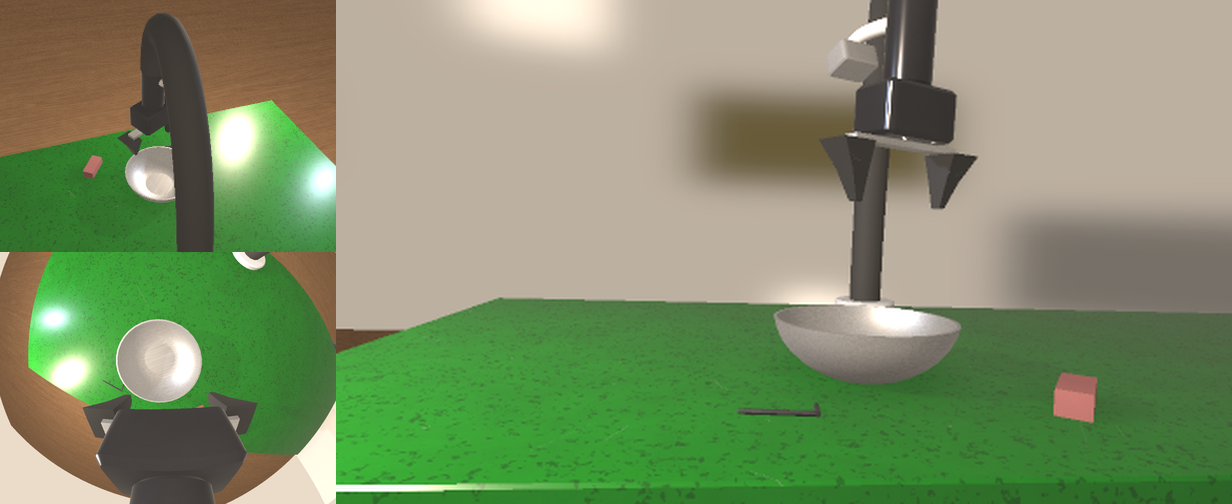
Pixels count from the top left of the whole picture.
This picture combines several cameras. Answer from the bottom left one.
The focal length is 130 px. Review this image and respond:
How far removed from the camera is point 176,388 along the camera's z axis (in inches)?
11.10

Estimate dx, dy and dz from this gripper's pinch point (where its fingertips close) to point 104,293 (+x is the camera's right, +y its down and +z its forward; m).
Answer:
(-0.145, -0.214, 0.081)

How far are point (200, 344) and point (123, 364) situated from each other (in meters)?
0.167

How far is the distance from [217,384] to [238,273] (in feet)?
0.922

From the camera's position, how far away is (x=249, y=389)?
31.1 cm

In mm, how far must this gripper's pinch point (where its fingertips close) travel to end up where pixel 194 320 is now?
184

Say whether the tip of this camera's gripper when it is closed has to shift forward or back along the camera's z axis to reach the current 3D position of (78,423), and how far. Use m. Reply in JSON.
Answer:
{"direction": "forward", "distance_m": 1.397}

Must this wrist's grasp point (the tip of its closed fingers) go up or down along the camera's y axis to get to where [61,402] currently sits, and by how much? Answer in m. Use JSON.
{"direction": "down", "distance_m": 0.325}

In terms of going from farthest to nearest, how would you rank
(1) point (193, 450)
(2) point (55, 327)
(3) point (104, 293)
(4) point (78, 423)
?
1. (4) point (78, 423)
2. (2) point (55, 327)
3. (3) point (104, 293)
4. (1) point (193, 450)

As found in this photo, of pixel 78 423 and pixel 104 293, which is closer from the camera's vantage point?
pixel 104 293

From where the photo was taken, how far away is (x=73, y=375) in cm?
30.6

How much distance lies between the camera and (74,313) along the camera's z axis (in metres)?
0.244

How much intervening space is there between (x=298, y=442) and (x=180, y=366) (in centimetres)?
88.2

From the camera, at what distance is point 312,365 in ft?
0.895

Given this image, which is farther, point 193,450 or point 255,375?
point 255,375

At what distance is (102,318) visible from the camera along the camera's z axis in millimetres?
253

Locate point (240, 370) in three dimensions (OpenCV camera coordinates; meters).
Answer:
(0.179, -0.019, 0.292)

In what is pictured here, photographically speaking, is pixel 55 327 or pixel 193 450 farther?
pixel 55 327

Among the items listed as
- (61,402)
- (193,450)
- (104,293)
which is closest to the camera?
(193,450)

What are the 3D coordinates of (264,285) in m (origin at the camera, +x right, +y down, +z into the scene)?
(0.242, -0.231, 0.207)

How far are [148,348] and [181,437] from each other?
9.41 inches

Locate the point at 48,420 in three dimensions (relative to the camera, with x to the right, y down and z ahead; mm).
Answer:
(-2191, 772, 1606)

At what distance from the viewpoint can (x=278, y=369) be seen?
28.6cm

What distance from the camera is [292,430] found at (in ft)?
1.279

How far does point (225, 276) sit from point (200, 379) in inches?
9.93

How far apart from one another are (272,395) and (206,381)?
24.1 cm

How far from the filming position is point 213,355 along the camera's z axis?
0.923 feet
